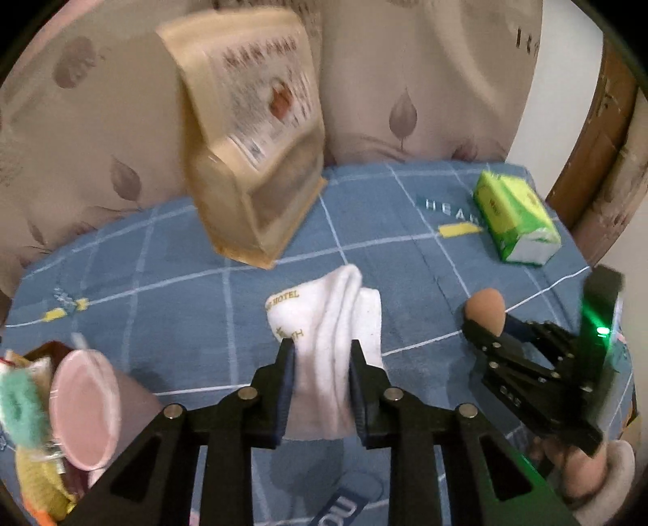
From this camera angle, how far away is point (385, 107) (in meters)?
0.293

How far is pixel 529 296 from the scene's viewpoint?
0.227m

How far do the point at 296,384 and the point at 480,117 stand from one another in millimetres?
479

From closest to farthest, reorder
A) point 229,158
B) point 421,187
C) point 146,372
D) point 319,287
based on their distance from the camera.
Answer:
point 319,287
point 229,158
point 146,372
point 421,187

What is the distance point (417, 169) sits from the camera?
1.169ft

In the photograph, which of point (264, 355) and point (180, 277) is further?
point (180, 277)

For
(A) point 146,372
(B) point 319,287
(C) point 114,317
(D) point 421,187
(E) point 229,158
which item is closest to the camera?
(B) point 319,287

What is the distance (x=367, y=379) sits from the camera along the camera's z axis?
0.087 m

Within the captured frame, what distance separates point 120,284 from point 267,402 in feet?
0.945

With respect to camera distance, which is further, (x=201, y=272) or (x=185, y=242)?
(x=185, y=242)

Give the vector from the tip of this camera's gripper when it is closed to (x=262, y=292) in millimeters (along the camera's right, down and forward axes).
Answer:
(-55, -22, 106)

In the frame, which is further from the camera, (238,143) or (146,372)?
(146,372)

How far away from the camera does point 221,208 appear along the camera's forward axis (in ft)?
0.647

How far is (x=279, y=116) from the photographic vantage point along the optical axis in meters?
0.192

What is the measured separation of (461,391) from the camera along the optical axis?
0.177 m

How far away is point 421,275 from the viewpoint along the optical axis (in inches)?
9.70

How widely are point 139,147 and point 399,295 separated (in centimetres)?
38.6

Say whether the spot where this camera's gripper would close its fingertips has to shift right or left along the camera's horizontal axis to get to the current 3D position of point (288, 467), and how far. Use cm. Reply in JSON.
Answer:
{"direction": "left", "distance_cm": 2.3}

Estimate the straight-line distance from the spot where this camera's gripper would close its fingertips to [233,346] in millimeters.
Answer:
109

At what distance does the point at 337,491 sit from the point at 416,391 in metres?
0.105

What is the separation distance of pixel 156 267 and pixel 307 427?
25.6 centimetres

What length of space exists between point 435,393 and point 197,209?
0.272m

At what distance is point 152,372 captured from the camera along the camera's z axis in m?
0.185

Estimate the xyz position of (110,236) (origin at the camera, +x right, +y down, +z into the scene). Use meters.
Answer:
(-0.335, -0.068, 0.289)

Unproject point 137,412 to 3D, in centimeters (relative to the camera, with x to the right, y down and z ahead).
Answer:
(-13.0, 9.6, 12.2)

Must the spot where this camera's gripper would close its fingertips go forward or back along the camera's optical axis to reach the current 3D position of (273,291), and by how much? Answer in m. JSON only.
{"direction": "forward", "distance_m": 0.107}

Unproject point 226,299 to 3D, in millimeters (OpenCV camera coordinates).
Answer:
(-91, 20, 232)
